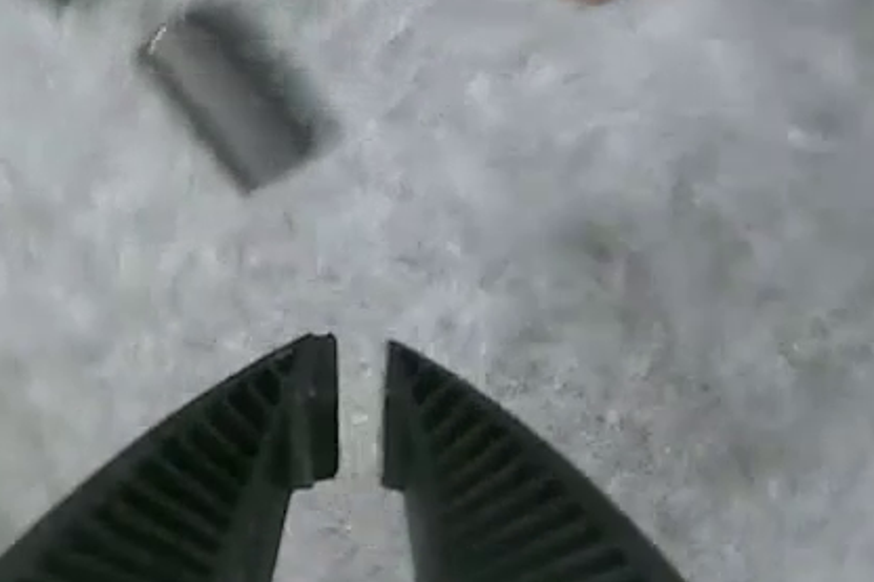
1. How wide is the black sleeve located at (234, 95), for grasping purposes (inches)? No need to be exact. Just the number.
1
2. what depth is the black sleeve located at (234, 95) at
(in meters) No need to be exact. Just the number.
0.19
